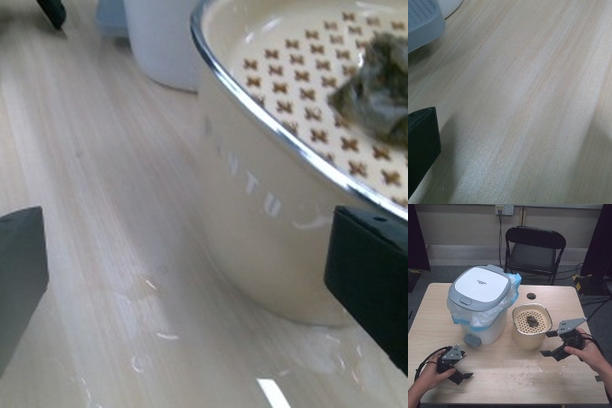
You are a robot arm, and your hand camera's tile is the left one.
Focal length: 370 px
Taking depth into account, the perforated insert at (290, 85) and the spot at (308, 375) are 14 centimeters apart.
When the spot at (308, 375) and the perforated insert at (290, 85) are compared by camera distance, the farther is the spot at (308, 375).
In this image, the depth of the table at (152, 290) is roughly 22 centimeters.
The range from the camera to the spot at (72, 216) is 24 centimeters.
The distance of the spot at (136, 376) from the spot at (379, 104) is about 17 centimeters.
